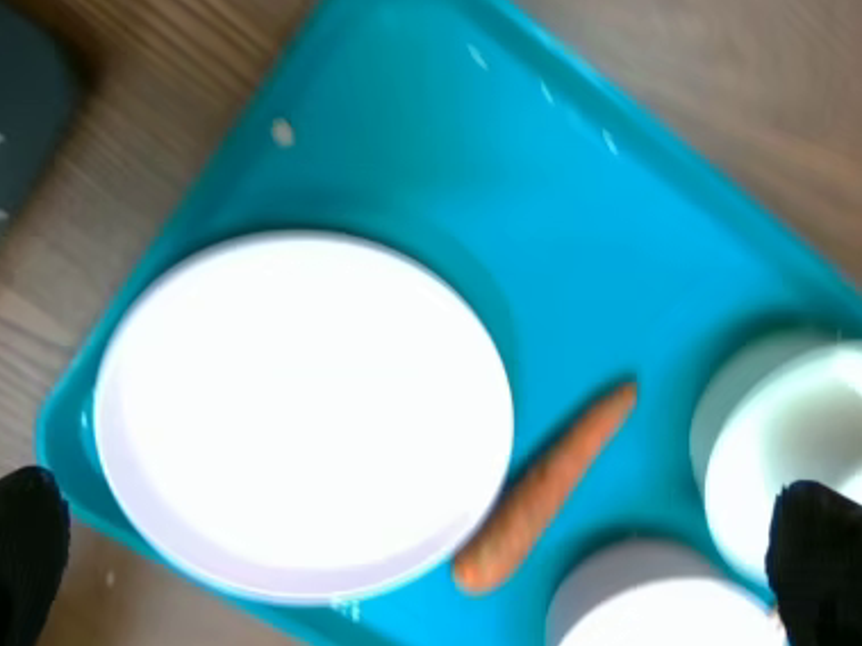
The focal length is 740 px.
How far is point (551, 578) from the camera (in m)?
0.390
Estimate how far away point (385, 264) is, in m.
0.322
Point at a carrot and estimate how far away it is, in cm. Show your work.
Position in the image: (492, 556)
Edges: (464, 591), (630, 383)
Size in the image = √((630 - 464)² + (591 - 383)²) = 266 px
True size ≈ 12.8 cm
Depth = focal length × true size / size in the image = 740 × 12.8 / 266 = 35.6 cm
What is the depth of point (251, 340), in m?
0.337
